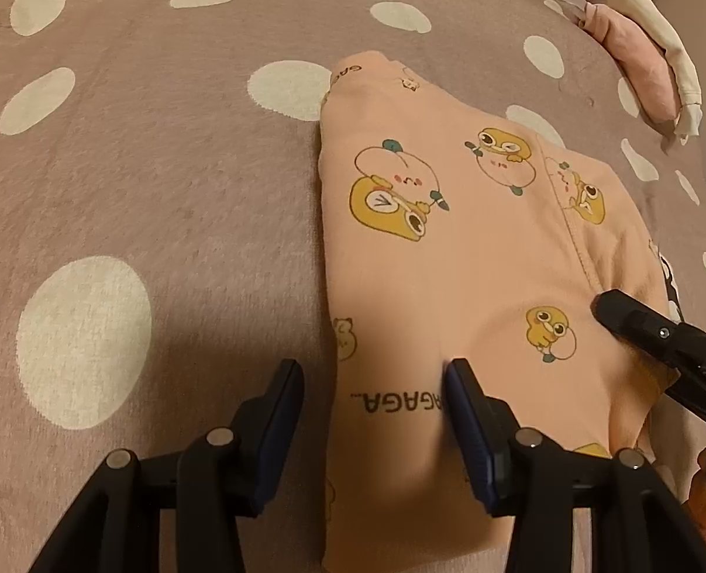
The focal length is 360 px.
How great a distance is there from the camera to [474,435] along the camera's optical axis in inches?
3.09

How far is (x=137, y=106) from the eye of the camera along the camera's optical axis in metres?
0.14

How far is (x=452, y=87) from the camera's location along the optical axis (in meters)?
0.23

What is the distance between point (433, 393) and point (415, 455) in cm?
1.9

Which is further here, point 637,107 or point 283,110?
point 637,107

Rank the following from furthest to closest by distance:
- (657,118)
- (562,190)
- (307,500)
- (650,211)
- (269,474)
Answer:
1. (657,118)
2. (650,211)
3. (562,190)
4. (307,500)
5. (269,474)

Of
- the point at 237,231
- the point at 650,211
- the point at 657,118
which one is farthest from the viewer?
the point at 657,118

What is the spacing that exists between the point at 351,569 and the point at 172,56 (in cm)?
26.6

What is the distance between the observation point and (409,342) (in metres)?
0.10

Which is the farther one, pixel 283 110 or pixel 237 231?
pixel 283 110

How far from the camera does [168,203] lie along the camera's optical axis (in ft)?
0.42

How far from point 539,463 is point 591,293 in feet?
0.37

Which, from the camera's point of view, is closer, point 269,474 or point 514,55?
point 269,474

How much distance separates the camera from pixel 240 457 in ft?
0.24

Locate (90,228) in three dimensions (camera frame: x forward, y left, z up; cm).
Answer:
(11.5, 10.6, 2.2)

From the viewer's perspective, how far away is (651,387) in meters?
0.12

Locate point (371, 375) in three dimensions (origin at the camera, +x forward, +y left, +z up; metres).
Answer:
(0.097, -0.005, -0.024)

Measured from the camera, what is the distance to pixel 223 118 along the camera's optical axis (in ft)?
0.50

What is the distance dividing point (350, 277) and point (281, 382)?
3.7cm

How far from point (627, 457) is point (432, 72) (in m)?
0.27

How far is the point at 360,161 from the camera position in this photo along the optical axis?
125 millimetres

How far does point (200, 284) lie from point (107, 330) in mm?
39

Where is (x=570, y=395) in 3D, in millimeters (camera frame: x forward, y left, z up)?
(119, -85, -44)
